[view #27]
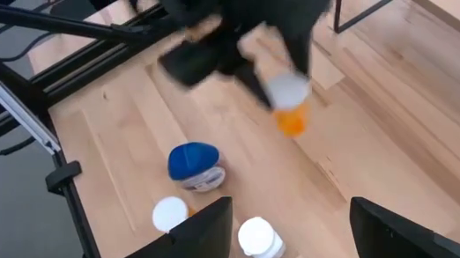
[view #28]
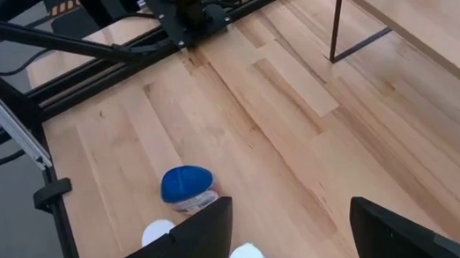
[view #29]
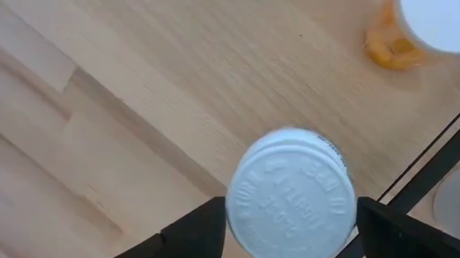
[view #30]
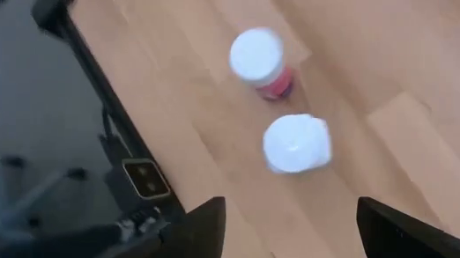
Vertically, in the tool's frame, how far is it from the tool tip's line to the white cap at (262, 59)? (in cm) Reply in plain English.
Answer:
In the gripper frame, the vertical correction needed to align with the white cap at (262, 59) is 5.1 cm up.
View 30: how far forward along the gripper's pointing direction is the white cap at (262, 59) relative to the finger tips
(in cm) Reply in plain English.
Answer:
Moving straight along its axis, the tool tip reaches the level of the white cap at (262, 59) after 12.2 cm.
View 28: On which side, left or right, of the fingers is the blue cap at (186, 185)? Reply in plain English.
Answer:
Horizontally, the blue cap at (186, 185) is offset from the gripper to the left.
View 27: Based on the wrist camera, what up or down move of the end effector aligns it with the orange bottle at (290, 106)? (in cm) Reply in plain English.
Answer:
Seen from the wrist camera, the orange bottle at (290, 106) sits off the gripper axis vertically, at 0.5 cm up.
